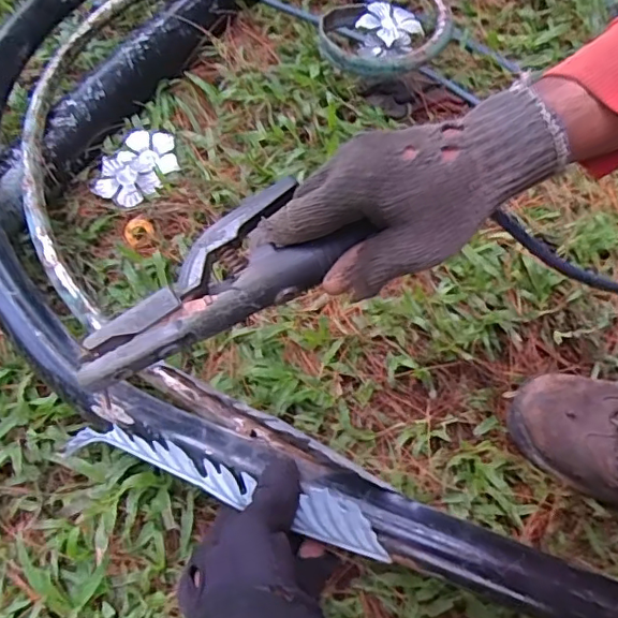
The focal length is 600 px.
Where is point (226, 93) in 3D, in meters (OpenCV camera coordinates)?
(-0.112, -0.294, 0.817)

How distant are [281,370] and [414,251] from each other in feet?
0.93

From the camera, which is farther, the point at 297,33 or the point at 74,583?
the point at 297,33

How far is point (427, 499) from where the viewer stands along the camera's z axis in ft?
1.77

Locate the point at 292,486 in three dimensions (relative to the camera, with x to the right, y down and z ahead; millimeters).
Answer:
(-11, 121, 405)

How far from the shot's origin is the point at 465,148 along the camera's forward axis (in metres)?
0.35

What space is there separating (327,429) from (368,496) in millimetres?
147

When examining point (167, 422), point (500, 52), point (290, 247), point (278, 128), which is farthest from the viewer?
point (500, 52)

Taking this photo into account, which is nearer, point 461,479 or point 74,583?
point 74,583

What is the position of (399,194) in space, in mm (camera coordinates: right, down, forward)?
(52, -65, 341)

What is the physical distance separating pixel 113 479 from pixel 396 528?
0.25 meters

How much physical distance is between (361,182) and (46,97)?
53.8 cm

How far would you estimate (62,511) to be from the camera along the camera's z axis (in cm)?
52.1

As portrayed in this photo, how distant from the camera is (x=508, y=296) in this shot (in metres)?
0.65

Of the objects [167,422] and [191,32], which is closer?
[167,422]

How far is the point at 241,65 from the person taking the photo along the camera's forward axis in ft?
2.77

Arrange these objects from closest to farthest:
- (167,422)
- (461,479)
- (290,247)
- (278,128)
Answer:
1. (290,247)
2. (167,422)
3. (461,479)
4. (278,128)

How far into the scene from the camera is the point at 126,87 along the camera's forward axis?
783 mm

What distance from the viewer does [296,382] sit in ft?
1.97

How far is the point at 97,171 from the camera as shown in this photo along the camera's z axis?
744mm

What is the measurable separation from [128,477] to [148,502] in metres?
0.03

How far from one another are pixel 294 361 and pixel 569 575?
31.2 centimetres

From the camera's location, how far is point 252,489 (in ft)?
1.40
